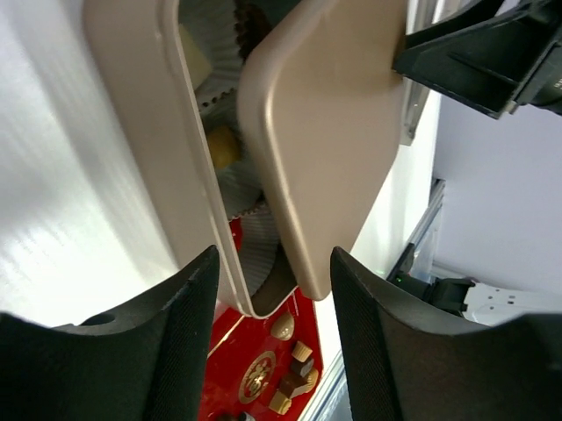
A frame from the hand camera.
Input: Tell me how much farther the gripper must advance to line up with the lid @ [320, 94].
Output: 6.6 cm
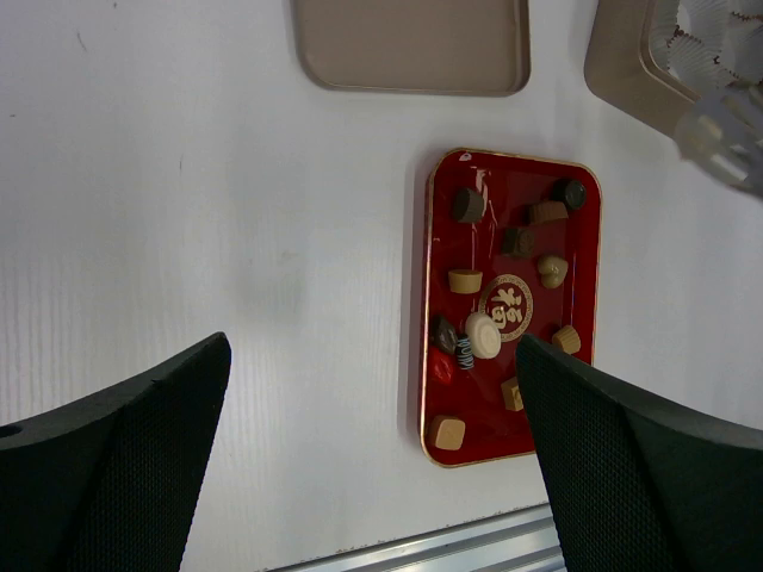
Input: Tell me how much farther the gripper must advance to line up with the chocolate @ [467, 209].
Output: 18.0 cm
